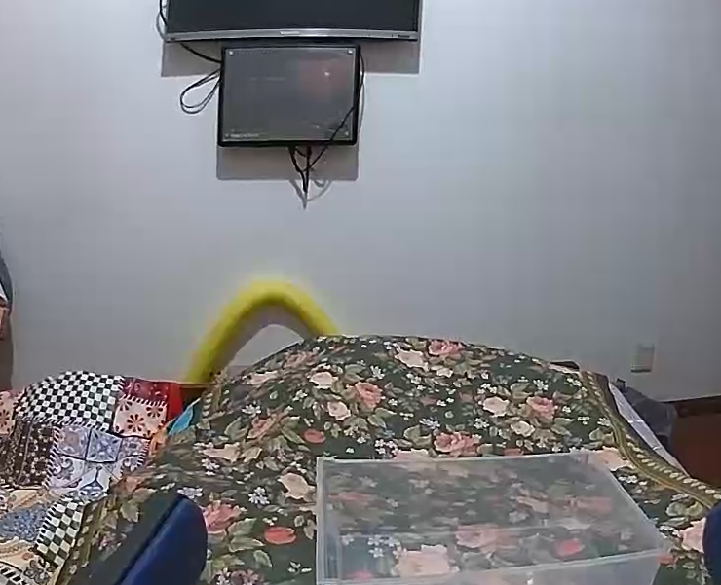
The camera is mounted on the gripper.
What's the depth of the floral bedspread at (x=417, y=399) in this frame? A rough figure will do.
=> 35 inches
How much is the distance from the spot at (x=556, y=59) to the floral bedspread at (x=417, y=399)? A rough figure will do.
=> 51 inches
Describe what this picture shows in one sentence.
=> A clear plastic container sits on a dark floral cloth, with a patchwork-patterned cloth to the left, a curved yellow object behind, and two dark screens mounted on a pale wall.
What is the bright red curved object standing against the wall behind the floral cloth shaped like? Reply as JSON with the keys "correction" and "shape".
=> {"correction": "The curved object is yellow, not red", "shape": "an arch"}
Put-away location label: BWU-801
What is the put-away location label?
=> BWU-801
